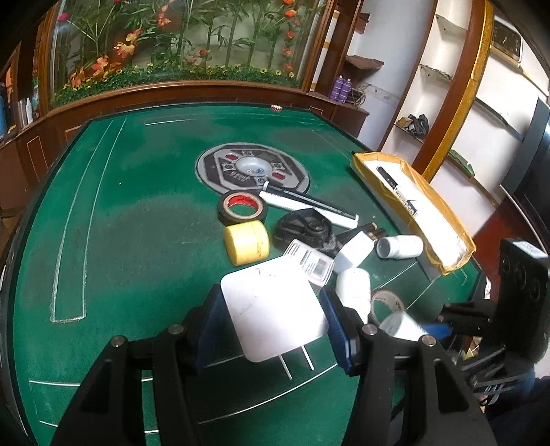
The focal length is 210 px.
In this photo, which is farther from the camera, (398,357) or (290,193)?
(290,193)

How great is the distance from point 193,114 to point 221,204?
0.400 meters

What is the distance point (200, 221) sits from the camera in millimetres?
238

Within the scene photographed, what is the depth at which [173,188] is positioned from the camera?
266 millimetres

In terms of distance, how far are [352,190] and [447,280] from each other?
0.810ft

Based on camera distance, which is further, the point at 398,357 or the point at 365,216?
the point at 365,216

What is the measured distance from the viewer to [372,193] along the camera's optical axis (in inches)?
14.31

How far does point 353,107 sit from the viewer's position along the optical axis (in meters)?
1.411

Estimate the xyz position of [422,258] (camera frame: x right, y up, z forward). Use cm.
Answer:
(23.5, -4.1, 27.0)

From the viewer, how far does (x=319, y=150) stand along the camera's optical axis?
0.466m

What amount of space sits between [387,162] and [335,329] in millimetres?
478

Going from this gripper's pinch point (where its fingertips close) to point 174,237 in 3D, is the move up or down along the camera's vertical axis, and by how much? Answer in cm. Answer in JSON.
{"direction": "up", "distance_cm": 2.9}

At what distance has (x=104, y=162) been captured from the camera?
27.4cm

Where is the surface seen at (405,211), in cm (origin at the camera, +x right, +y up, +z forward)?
(21.4, 3.3, 29.3)

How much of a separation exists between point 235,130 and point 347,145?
1.066ft

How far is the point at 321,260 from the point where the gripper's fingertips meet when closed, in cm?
7.9

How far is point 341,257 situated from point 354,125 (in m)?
1.731

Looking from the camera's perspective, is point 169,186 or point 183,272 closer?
point 183,272

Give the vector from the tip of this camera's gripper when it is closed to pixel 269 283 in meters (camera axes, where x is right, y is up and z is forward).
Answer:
(-0.001, 0.009, -0.025)

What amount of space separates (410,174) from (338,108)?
3.964 ft

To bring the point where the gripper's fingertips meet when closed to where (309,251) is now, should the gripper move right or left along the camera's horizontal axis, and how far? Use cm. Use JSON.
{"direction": "right", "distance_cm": 3.5}

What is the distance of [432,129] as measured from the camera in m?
0.946

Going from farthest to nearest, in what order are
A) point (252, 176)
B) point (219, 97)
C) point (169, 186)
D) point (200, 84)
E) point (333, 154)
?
point (219, 97), point (200, 84), point (333, 154), point (252, 176), point (169, 186)

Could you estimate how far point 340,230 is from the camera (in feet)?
0.922

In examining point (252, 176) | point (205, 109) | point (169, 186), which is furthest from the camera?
point (205, 109)

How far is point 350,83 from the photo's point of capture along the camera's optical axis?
121.5 cm

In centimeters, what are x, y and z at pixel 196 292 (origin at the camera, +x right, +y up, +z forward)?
(-7.0, -5.5, 17.9)
